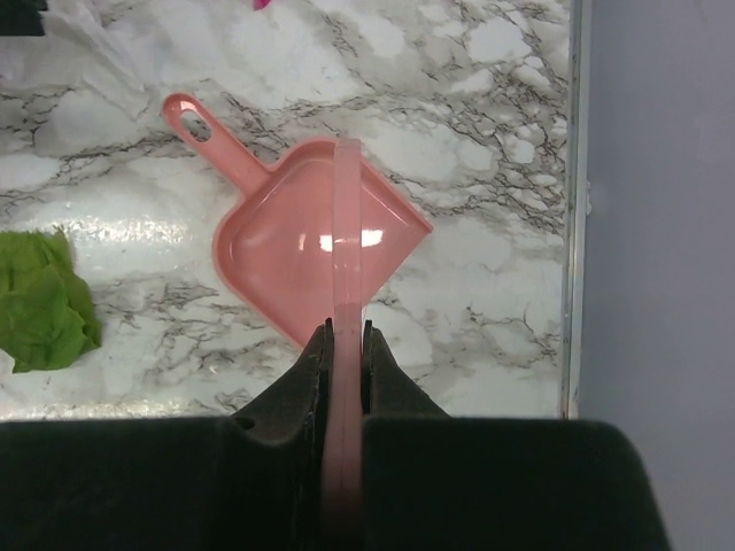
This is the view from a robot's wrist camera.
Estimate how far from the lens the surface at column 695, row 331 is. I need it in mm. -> 331mm
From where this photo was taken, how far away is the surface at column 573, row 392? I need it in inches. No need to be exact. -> 16in
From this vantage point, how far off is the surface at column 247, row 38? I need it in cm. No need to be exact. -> 35cm
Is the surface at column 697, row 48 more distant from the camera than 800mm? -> no
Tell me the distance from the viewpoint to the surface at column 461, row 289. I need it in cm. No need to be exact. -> 38cm
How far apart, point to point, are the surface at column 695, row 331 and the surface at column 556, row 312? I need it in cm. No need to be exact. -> 10cm
